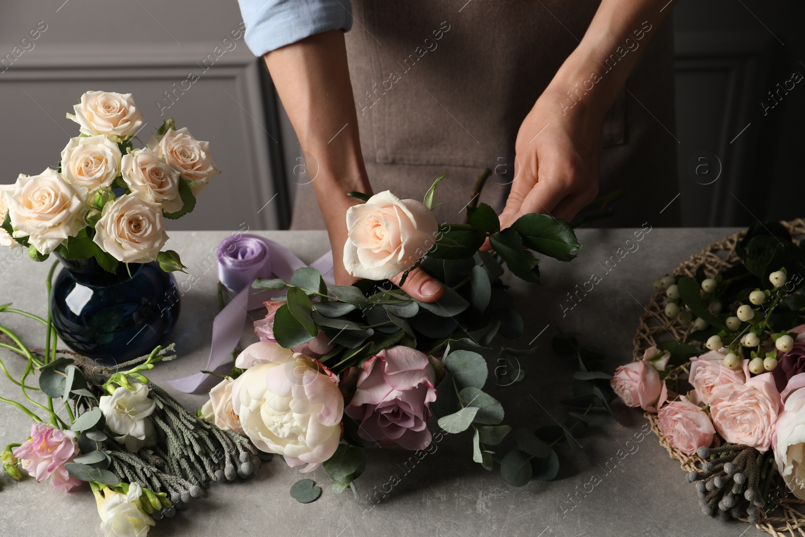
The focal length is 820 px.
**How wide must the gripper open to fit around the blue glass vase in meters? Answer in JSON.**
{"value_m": 0.121}

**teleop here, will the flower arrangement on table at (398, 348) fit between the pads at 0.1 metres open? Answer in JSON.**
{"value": false}

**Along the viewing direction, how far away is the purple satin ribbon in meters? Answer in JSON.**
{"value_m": 0.884}

